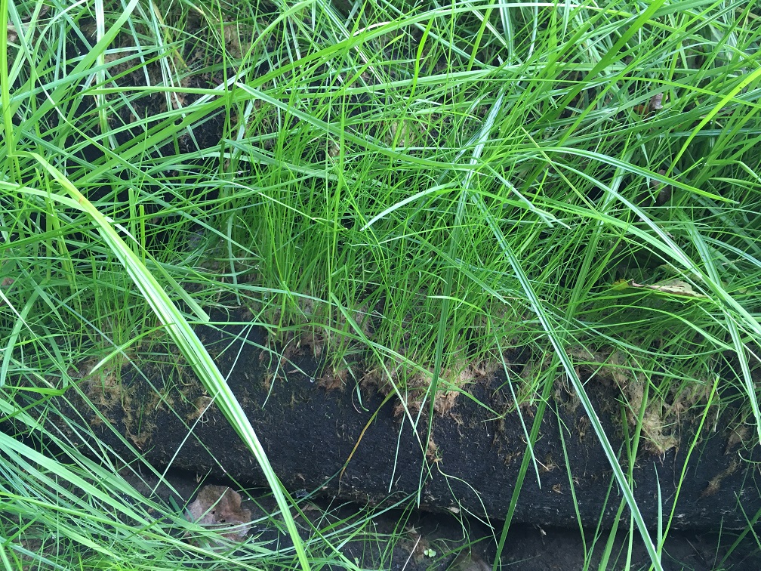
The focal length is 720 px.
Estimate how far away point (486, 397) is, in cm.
54.0
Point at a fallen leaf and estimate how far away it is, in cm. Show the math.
Location: (667, 288)
Edges: (614, 283), (707, 295)
Size in the image = sqrt((707 - 614)**2 + (295 - 283)**2) = 94 px
Real size ~ 6.4 cm
Distance = focal length * real size / size in the image = 720 * 6.4 / 94 = 49.0 cm
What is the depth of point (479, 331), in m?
0.53
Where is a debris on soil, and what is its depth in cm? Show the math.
Location: (220, 511)
Edges: (195, 498), (250, 529)
Size in the image = sqrt((250 - 195)**2 + (529 - 498)**2) = 63 px
Real size ~ 4.9 cm
Distance = focal length * real size / size in the image = 720 * 4.9 / 63 = 56.0 cm
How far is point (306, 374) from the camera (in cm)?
53.3
